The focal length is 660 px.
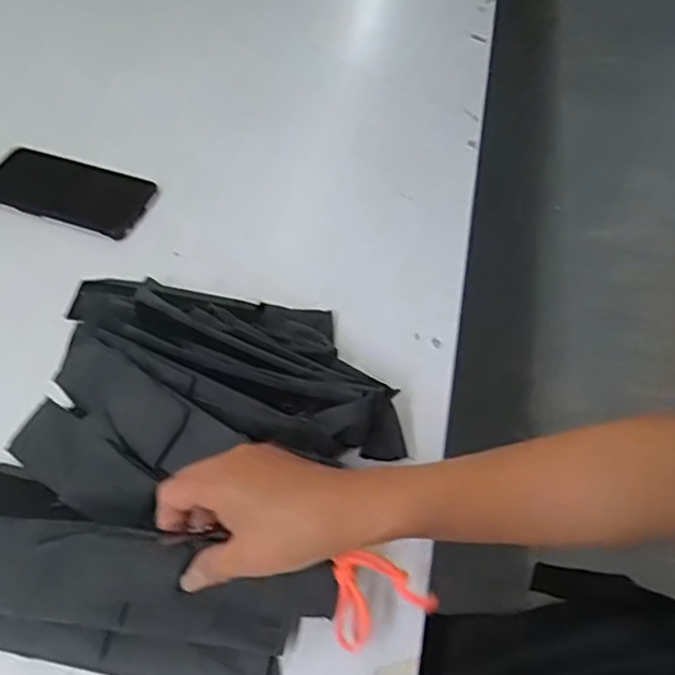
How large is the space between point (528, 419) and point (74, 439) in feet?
4.57

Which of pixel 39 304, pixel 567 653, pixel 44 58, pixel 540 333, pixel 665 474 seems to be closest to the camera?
pixel 665 474

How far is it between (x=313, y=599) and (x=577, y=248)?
1.52 m

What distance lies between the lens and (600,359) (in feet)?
5.02

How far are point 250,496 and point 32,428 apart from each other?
0.18 metres

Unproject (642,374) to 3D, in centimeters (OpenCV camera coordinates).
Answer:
(67.2, 8.3, 148.0)

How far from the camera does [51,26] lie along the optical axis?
1144 millimetres

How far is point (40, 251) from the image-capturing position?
60.3 centimetres

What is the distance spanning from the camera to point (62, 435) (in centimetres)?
43.2

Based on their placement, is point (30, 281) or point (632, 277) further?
point (632, 277)

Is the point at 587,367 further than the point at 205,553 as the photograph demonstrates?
Yes

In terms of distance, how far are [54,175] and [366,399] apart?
42.4cm

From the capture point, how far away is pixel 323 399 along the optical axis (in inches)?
18.06

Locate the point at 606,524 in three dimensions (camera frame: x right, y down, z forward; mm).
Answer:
(139, 97, 348)

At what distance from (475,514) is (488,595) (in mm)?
269

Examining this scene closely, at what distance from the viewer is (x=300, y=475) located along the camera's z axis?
1.164ft

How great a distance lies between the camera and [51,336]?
0.53 m

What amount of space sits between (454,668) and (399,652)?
9.0 centimetres

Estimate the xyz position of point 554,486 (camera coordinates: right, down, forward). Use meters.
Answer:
(0.115, 0.079, 0.354)

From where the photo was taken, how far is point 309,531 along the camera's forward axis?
1.137ft

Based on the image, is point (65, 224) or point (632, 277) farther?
point (632, 277)

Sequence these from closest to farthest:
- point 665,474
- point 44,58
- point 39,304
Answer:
point 665,474 < point 39,304 < point 44,58

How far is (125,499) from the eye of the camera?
0.41 m
